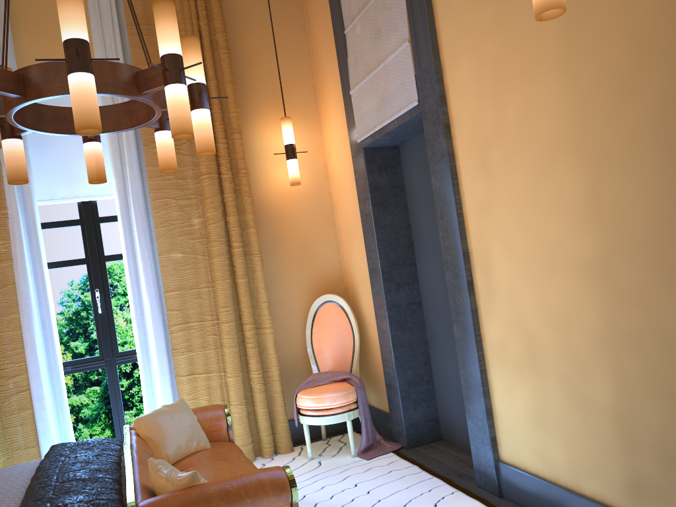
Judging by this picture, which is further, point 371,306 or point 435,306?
point 371,306

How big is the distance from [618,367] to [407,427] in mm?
2089

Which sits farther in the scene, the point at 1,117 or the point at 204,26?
the point at 204,26

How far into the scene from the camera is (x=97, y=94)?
88.4 inches

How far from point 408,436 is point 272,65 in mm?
3098

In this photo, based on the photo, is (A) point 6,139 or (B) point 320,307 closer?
(A) point 6,139

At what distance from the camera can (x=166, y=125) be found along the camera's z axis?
291 cm

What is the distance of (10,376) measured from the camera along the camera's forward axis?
12.8 feet

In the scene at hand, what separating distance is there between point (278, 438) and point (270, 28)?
3283 millimetres

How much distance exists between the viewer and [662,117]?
6.48 feet

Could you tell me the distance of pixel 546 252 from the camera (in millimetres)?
2596

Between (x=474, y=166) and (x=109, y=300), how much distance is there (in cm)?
297

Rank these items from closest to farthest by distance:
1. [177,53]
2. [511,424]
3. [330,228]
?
[177,53] < [511,424] < [330,228]

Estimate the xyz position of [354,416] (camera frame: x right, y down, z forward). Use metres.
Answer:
(0.12, 1.06, 4.13)

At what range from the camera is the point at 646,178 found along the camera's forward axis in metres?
2.07

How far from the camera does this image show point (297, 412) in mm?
4427

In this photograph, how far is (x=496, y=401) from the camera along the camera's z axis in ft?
10.2

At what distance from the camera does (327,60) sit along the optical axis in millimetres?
4614

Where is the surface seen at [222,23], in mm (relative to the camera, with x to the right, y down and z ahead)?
(-883, -1846, 4459)

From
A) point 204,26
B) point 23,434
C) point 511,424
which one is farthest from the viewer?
point 204,26

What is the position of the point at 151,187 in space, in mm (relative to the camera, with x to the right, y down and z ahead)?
(-1358, -573, 4260)

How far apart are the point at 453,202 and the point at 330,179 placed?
1914mm

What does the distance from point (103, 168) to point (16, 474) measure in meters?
1.60
